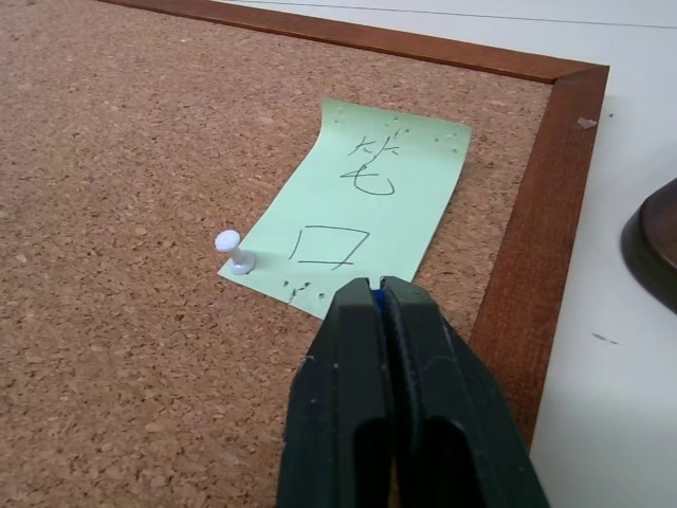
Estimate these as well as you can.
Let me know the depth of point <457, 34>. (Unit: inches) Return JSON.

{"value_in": 8.5}

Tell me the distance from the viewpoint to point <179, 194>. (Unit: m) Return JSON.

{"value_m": 0.142}

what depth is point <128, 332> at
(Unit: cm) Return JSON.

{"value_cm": 11.0}

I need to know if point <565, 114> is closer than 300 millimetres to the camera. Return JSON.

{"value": true}

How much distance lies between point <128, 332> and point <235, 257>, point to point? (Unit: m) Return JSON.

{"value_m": 0.034}

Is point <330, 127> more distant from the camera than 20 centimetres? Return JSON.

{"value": false}

